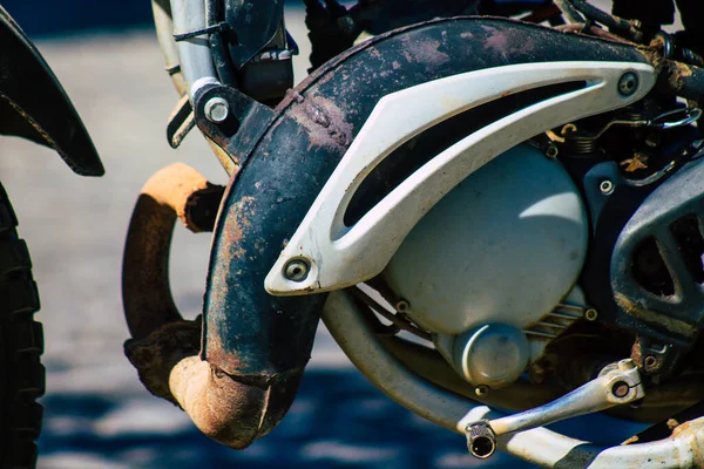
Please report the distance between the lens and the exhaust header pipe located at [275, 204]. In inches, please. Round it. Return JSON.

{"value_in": 41}

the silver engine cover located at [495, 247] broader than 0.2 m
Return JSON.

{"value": false}

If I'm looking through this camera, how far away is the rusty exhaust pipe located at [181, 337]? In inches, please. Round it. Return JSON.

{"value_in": 49}

